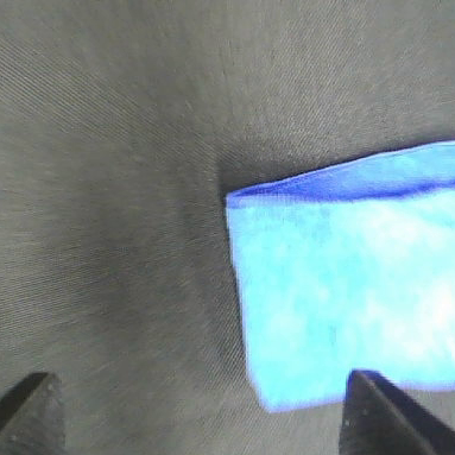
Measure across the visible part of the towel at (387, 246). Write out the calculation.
Physical span ≈ 13.4 cm
Opposite edges: (376, 155), (405, 386)
Apparent span = sqrt((405 - 376)^2 + (386 - 155)^2) = 233 px
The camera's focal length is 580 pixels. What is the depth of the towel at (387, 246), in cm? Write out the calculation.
Depth = focal length * physical span / apparent span = 580 * 13.4 / 233 = 33.4 cm
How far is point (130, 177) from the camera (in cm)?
33.1
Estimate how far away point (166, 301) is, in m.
0.338
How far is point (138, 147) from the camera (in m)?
0.331
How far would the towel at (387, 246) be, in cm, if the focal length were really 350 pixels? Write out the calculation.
Depth = focal length * physical span / apparent span = 350 * 13.4 / 233 = 20.1 cm
